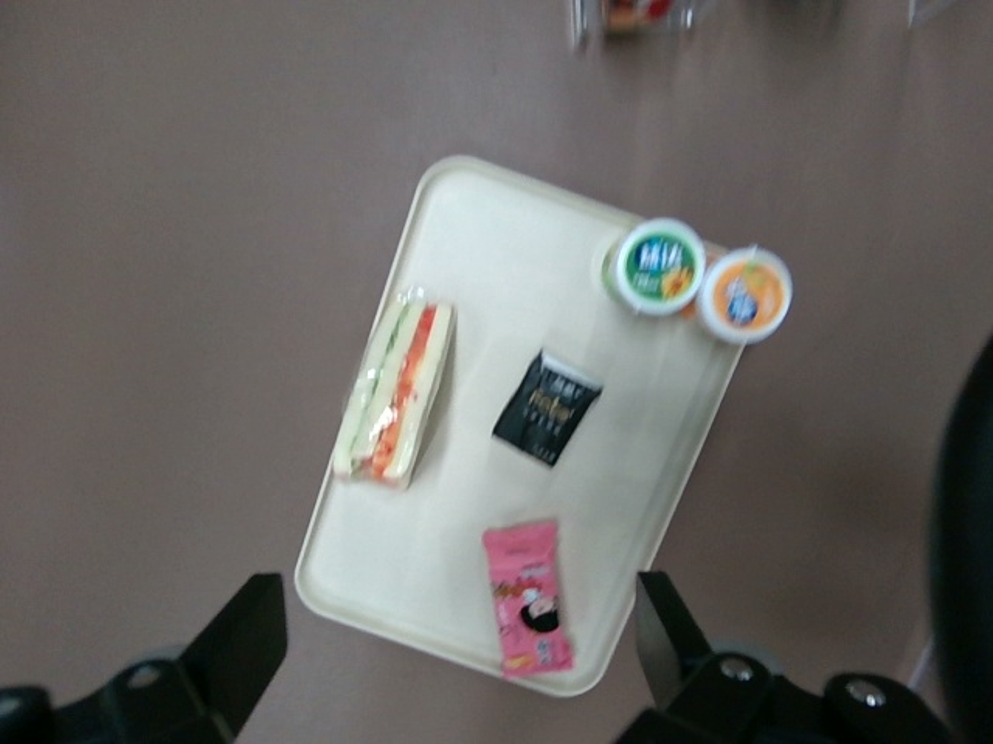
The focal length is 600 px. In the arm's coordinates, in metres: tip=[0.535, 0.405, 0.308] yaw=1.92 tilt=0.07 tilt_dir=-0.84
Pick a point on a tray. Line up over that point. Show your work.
Tray: at (466, 233)
Spot straight below the gripper: (516, 386)
Offset right in the picture ≈ -0.036 m
Offset up in the picture ≈ 0.111 m
Picture right, in the arm's axes = (cos(yaw), sin(yaw)) = (cos(1.92), sin(1.92)) = (-0.342, 0.940)
Picture up, in the arm's axes = (-sin(yaw), cos(yaw)) = (-0.940, -0.342)
Move = offset right × picture right + offset up × picture up = -0.036 × (-0.342, 0.940) + 0.111 × (-0.940, -0.342) = (-0.092, -0.072) m
Goal = tip + move = (0.535, 0.405) + (-0.092, -0.072) = (0.443, 0.333) m
Distance to move = √((-0.092)² + (-0.072)²) = 0.117 m
Lined up before the move (within 0.02 m)? 0.117 ≥ 0.02, so no
